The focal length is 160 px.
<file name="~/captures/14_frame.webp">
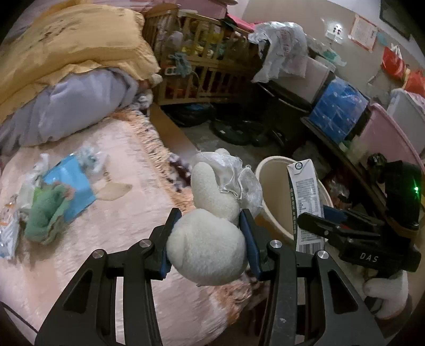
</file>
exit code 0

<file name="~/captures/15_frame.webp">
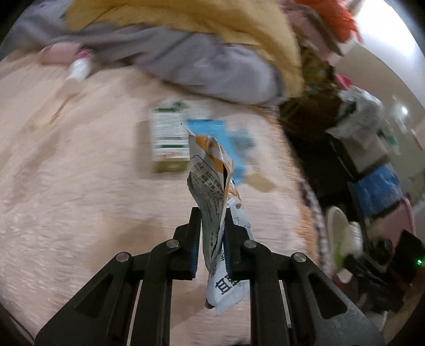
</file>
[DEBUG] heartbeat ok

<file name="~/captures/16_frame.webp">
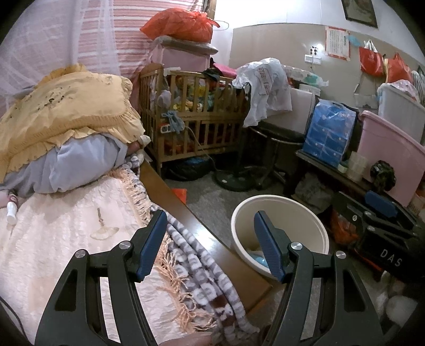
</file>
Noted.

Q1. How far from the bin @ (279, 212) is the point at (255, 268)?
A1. About 25.0 centimeters.

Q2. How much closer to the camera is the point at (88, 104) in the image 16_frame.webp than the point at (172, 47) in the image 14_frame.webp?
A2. 31.4 centimeters.

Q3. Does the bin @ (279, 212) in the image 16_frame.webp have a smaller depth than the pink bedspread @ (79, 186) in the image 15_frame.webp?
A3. No.

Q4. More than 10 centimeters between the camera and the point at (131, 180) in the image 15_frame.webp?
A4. Yes.

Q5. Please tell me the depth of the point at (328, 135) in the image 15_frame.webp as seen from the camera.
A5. About 100.2 centimeters.

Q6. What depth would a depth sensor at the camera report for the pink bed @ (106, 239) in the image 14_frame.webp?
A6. About 18.7 centimeters.

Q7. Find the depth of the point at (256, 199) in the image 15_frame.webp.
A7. About 25.5 centimeters.

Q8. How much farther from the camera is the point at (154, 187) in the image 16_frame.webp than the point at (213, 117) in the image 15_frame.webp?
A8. 13.2 centimeters.

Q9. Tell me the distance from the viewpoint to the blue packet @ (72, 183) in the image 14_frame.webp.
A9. About 20.8 centimeters.

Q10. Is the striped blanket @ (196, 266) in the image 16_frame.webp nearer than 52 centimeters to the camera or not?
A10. Yes.

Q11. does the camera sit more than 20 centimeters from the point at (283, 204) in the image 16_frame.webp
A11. Yes.

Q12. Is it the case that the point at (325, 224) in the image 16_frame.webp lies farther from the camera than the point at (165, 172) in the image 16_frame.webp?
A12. No.

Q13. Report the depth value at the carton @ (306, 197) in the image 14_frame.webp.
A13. About 16.7 centimeters.

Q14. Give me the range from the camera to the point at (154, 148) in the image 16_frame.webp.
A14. About 111.2 centimeters.

